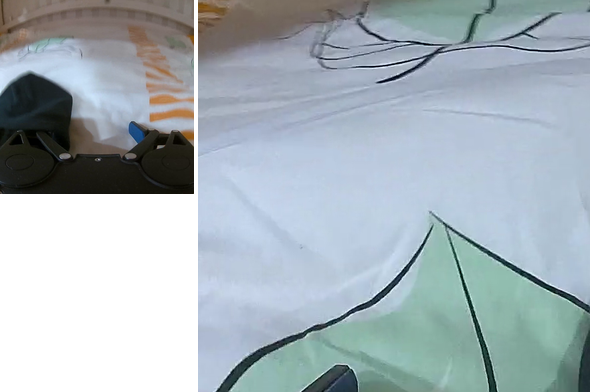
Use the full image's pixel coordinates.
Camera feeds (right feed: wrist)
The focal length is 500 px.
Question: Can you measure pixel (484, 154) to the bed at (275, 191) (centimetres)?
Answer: 9.0 centimetres.

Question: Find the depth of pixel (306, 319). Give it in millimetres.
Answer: 171 millimetres.

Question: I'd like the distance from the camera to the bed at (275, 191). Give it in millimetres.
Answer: 213 millimetres.

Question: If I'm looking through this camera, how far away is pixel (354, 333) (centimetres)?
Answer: 16.4 centimetres.

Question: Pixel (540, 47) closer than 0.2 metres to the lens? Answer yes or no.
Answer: No.

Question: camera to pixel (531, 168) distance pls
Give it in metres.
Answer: 0.195 metres.

